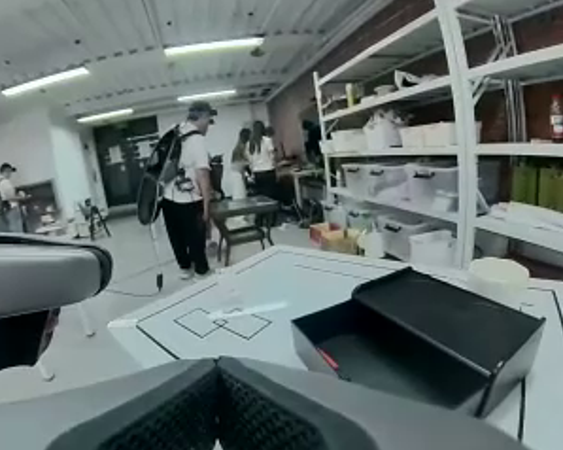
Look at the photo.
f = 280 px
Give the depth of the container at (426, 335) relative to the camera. I'd estimate 35.8 cm.
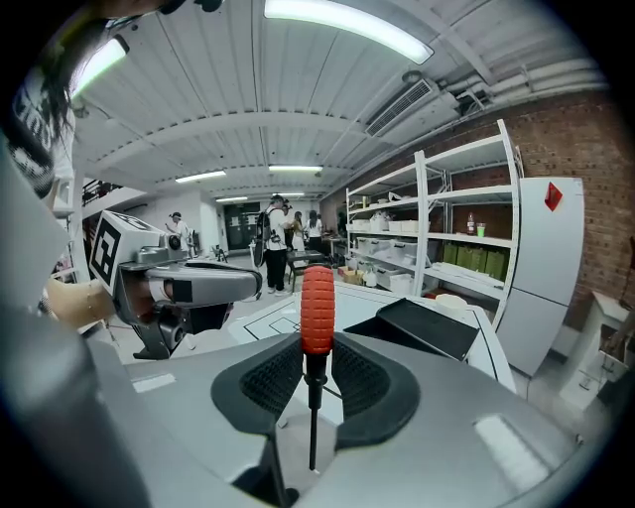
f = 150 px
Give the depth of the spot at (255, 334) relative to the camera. I'd estimate 43.0 cm.
